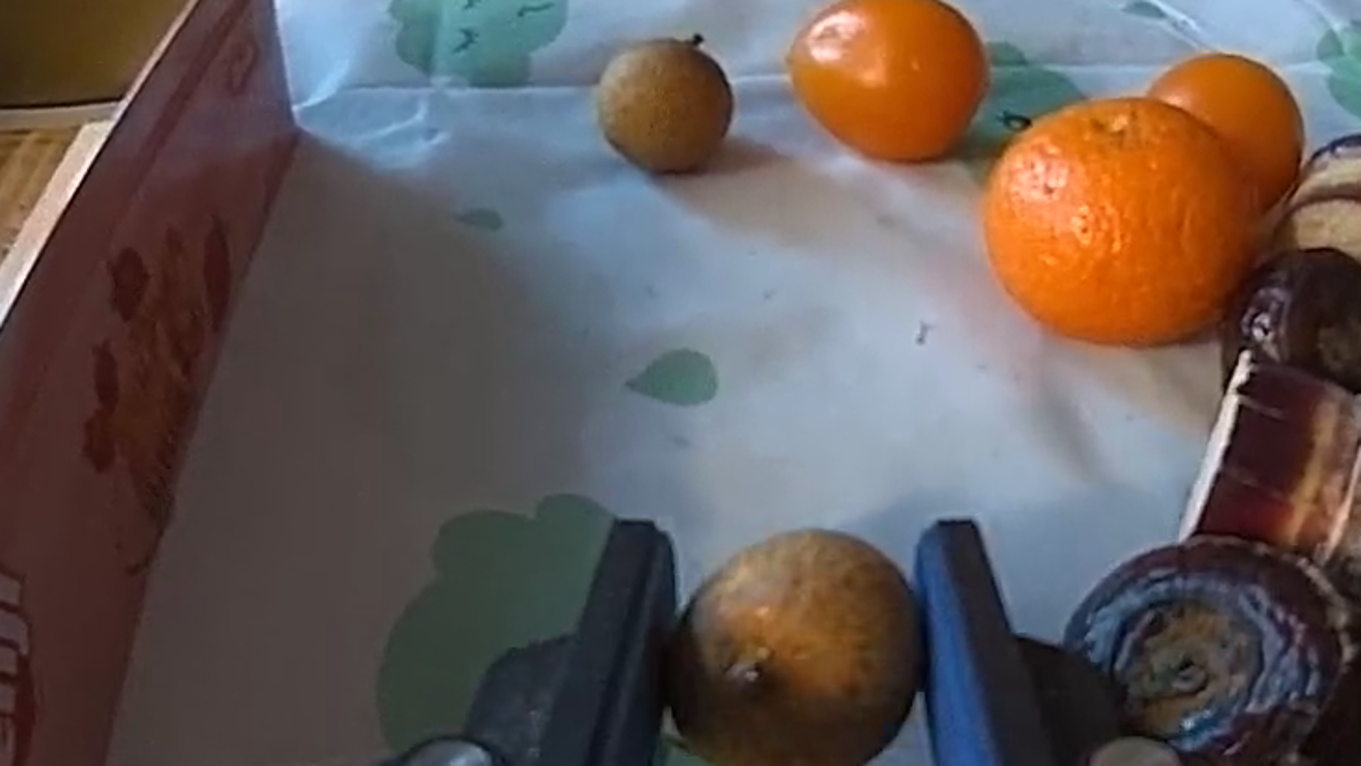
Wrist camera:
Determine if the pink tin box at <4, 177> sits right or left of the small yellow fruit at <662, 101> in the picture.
Left.
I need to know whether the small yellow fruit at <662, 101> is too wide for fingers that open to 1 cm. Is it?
Yep.
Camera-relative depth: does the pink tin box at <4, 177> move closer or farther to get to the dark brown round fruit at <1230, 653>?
Closer.
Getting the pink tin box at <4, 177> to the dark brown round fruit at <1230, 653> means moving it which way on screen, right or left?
Right.
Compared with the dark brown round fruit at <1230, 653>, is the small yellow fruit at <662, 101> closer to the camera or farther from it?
Farther.
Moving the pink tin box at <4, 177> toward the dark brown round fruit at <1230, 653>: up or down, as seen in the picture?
Down.
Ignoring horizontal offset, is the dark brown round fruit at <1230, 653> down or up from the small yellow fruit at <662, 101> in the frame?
Down.
